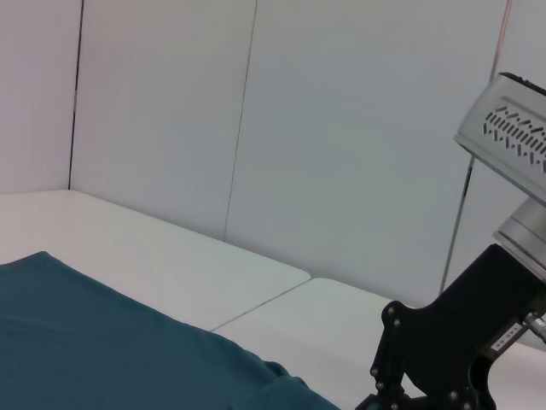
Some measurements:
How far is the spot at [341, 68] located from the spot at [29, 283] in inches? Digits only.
21.3
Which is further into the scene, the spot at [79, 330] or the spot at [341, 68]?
spot at [341, 68]
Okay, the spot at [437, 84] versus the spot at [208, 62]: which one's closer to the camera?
spot at [437, 84]
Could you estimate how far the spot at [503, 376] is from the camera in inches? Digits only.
24.2
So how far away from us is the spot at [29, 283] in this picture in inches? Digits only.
24.8
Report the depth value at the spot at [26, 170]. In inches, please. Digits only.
40.8
